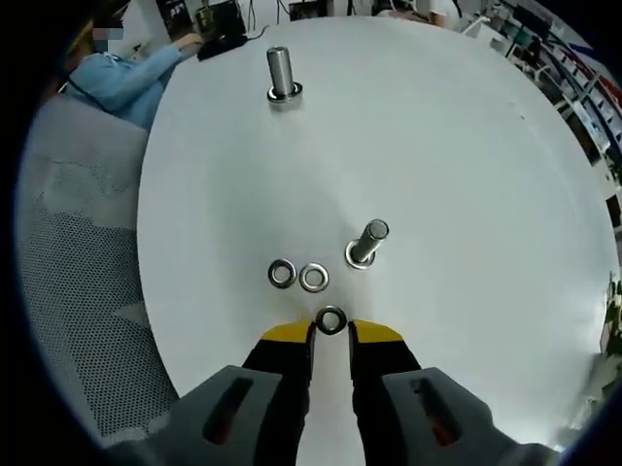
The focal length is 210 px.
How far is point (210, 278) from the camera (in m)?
0.13
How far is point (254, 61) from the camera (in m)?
0.23
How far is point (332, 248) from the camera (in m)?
0.14
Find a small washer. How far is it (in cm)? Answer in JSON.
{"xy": [312, 267], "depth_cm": 13.4}
